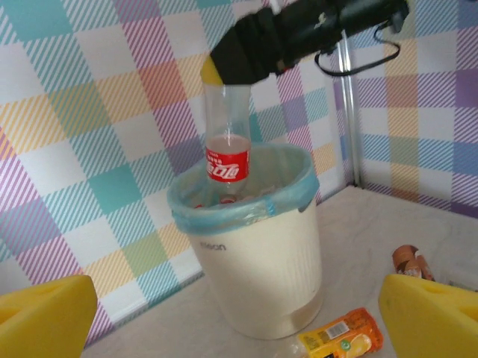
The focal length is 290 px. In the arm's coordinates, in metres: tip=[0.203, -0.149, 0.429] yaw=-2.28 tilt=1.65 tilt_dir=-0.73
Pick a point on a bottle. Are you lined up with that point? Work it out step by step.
Bottle: at (228, 133)
Spot straight below the gripper: below the image
Offset right in the image ≈ -0.009 m
Offset up in the image ≈ 0.257 m
Image right, in the arm's axes = (cos(yaw), sin(yaw)) = (cos(-2.28), sin(-2.28)) = (-0.651, -0.759)
Image up, in the arm's axes = (-sin(yaw), cos(yaw)) = (0.759, -0.651)
Move = offset right × image right + offset up × image up = -0.009 × (-0.651, -0.759) + 0.257 × (0.759, -0.651) = (0.201, -0.160) m
Target = tip + move = (0.203, -0.149) + (0.201, -0.160) = (0.404, -0.309) m
Distance to move = √(0.201² + (-0.160)²) = 0.257 m
Lined up (within 0.02 m)? 0.257 ≥ 0.02, so no
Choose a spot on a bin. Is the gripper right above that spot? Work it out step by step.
Bin: at (256, 246)
Spot straight below the gripper: below the image
Offset right in the image ≈ -0.014 m
Offset up in the image ≈ 0.297 m
Image right, in the arm's axes = (cos(yaw), sin(yaw)) = (cos(-2.28), sin(-2.28)) = (-0.651, -0.759)
Image up, in the arm's axes = (-sin(yaw), cos(yaw)) = (0.759, -0.651)
Move = offset right × image right + offset up × image up = -0.014 × (-0.651, -0.759) + 0.297 × (0.759, -0.651) = (0.235, -0.183) m
Target = tip + move = (0.203, -0.149) + (0.235, -0.183) = (0.438, -0.332) m
Distance to move = √(0.235² + (-0.183)²) = 0.298 m
Lined up (within 0.02 m)? 0.298 ≥ 0.02, so no
